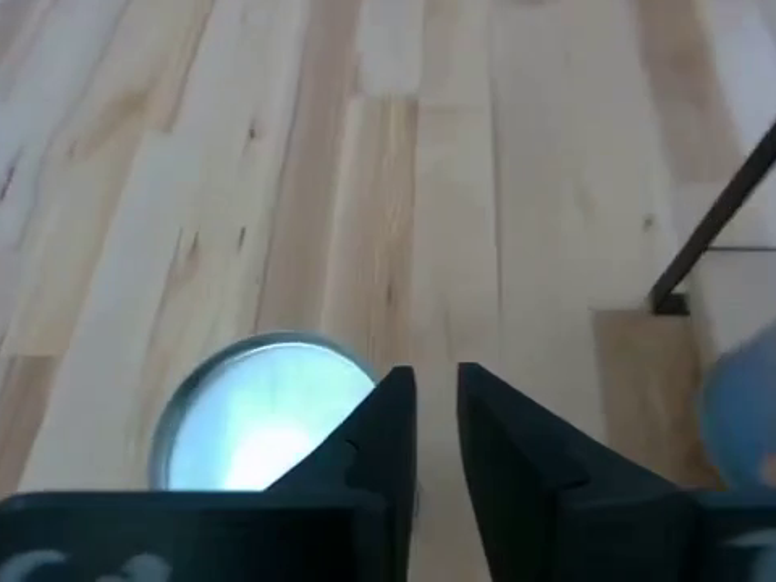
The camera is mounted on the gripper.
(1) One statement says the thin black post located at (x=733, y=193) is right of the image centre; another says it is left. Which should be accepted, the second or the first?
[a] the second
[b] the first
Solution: [b]
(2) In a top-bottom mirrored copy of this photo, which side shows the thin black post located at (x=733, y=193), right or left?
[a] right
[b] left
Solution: [a]
